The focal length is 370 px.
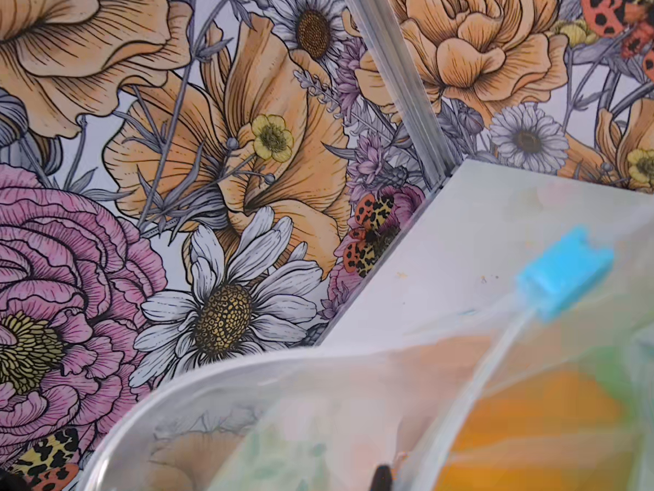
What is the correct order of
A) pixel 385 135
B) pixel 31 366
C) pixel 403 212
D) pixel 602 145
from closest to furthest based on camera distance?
1. pixel 602 145
2. pixel 31 366
3. pixel 385 135
4. pixel 403 212

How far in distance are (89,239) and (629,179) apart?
660mm

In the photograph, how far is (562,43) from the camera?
386mm

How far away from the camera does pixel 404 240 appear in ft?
2.030

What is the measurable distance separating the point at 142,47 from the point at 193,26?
57 millimetres

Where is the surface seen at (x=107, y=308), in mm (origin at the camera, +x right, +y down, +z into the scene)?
(-252, 71, 487)

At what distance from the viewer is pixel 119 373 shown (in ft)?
1.685

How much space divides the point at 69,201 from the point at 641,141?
0.644 meters

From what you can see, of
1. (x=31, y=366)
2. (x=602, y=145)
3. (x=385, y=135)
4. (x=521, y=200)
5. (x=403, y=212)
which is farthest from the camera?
(x=403, y=212)

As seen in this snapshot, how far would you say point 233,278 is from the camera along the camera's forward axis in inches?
21.76

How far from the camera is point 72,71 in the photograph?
0.420 meters

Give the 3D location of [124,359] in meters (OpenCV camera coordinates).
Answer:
(-0.248, 0.136, 0.512)

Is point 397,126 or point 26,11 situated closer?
point 26,11

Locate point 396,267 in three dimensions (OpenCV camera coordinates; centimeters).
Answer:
(11.8, 3.5, 59.5)

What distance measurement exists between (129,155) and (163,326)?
20.2 centimetres

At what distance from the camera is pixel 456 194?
61.4 centimetres

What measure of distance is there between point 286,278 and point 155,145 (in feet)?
0.780

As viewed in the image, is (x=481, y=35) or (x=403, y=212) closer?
(x=481, y=35)

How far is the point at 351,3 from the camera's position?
20.93 inches

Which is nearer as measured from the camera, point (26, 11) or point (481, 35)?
point (26, 11)

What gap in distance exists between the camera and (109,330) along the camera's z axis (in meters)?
0.495

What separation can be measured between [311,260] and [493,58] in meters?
0.378

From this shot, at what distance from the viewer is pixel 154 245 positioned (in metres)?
0.495
